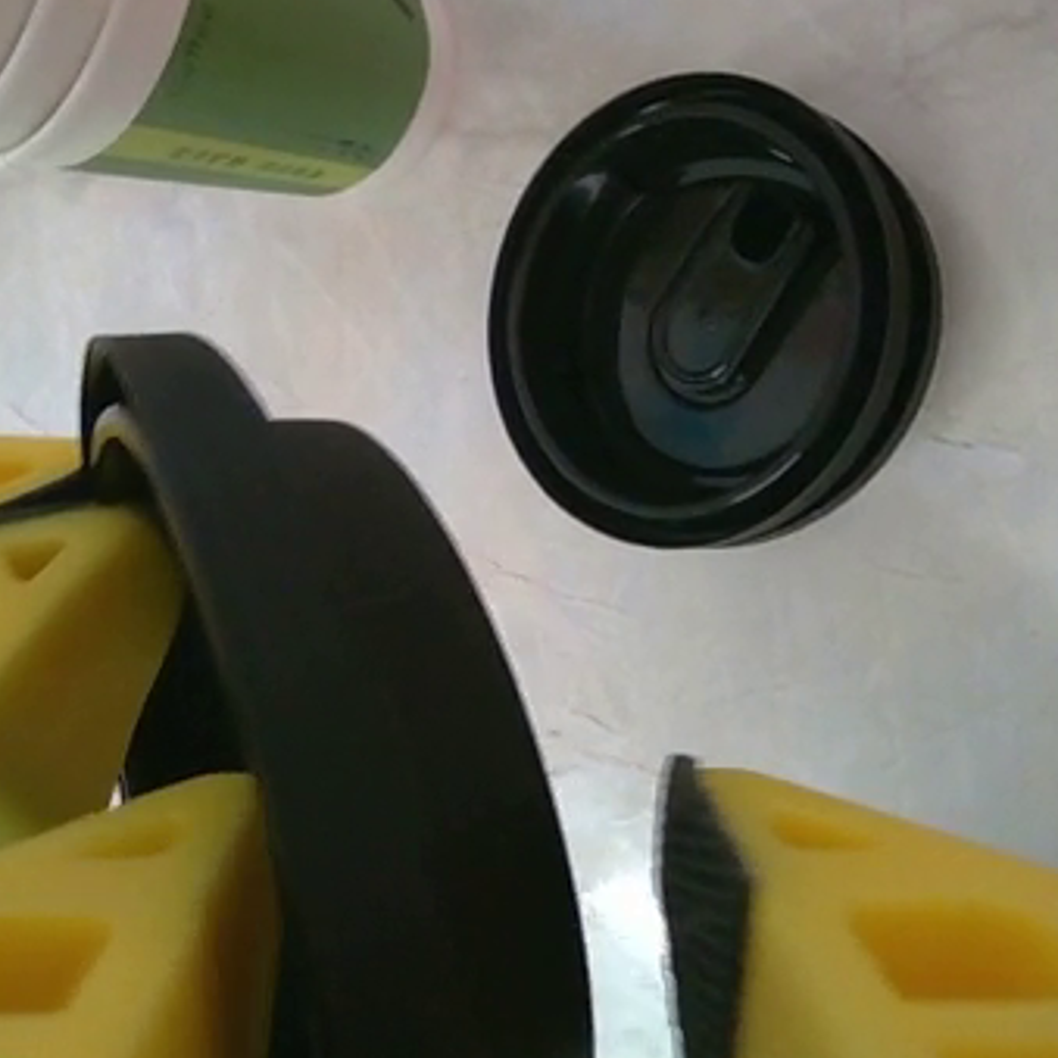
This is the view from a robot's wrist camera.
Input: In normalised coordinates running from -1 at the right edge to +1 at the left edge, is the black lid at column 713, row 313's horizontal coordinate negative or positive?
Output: negative
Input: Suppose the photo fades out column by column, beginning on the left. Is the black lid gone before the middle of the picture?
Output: no
